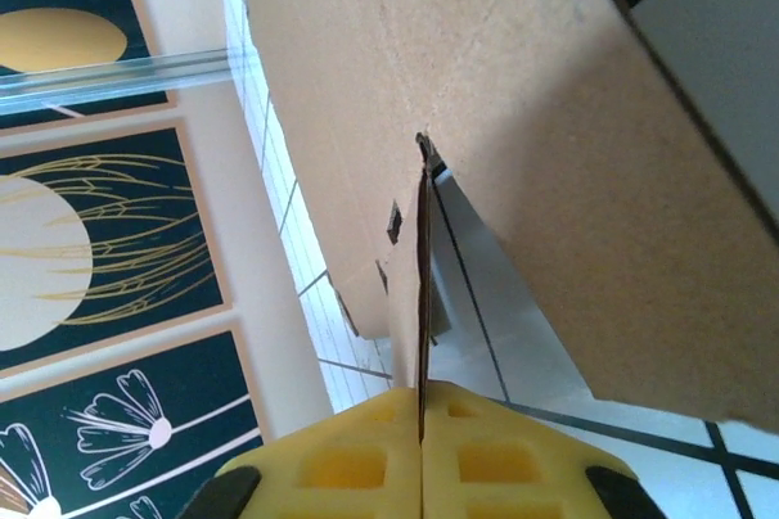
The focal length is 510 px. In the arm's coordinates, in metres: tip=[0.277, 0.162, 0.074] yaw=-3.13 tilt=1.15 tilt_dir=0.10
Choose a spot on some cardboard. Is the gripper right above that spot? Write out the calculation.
Cardboard: at (726, 321)
Going straight down, the gripper lands at: (661, 320)
Error right in the image ≈ 0.012 m
Error up in the image ≈ 0.009 m
Image right, in the arm's axes = (cos(yaw), sin(yaw)) = (cos(-3.13), sin(-3.13)) = (-1.000, -0.012)
Image up, in the arm's axes = (-sin(yaw), cos(yaw)) = (0.012, -1.000)
Move = error right × image right + error up × image up = 0.012 × (-1.000, -0.012) + 0.009 × (0.012, -1.000) = (-0.012, -0.009) m
Goal = tip + move = (0.277, 0.162) + (-0.012, -0.009) = (0.265, 0.153) m
Distance to move = √((-0.012)² + (-0.009)²) = 0.015 m
Lined up (within 0.02 m)? 0.015 < 0.02, so yes
